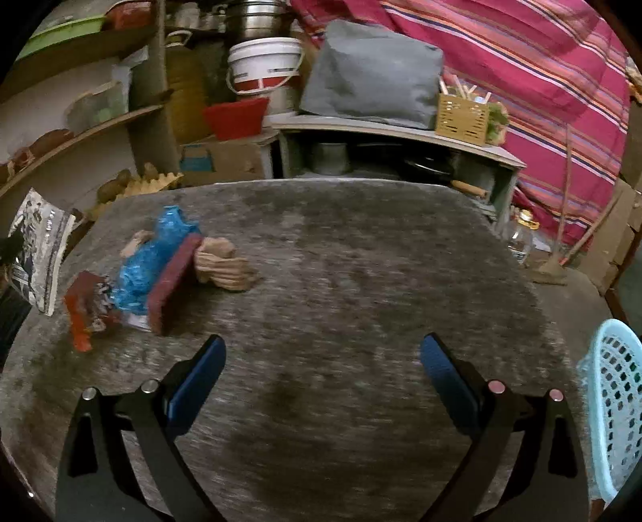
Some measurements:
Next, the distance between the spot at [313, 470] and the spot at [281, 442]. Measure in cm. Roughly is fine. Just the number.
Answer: 3
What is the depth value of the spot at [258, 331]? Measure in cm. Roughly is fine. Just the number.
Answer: 19
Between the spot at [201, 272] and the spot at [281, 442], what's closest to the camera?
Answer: spot at [281, 442]
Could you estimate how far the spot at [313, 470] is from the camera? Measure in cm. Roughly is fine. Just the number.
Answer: 11
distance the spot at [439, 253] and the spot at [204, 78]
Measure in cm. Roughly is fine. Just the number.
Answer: 101
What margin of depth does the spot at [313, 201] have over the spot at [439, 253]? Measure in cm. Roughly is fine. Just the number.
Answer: 9
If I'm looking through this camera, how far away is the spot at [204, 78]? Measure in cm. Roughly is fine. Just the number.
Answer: 68
